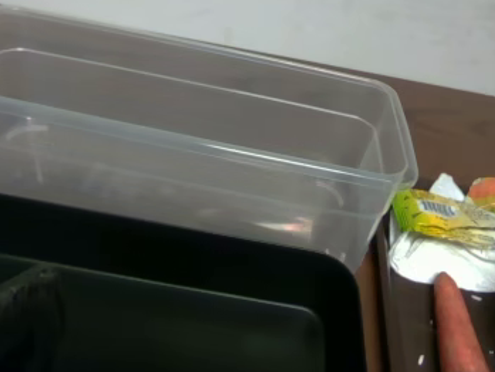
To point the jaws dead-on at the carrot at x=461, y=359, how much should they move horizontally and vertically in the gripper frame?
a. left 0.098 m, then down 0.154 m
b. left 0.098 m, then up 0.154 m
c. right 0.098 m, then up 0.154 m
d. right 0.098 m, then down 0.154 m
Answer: d. right 0.098 m, then down 0.154 m
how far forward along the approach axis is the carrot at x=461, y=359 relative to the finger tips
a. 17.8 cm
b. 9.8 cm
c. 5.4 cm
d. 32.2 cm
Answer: b. 9.8 cm
